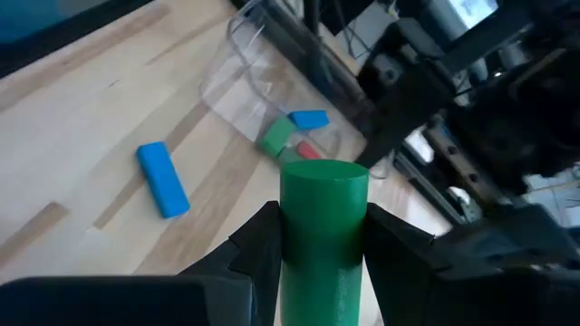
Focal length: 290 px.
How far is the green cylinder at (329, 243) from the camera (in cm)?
9.3
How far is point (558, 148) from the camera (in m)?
0.151
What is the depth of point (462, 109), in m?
0.174
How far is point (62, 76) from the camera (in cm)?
27.3
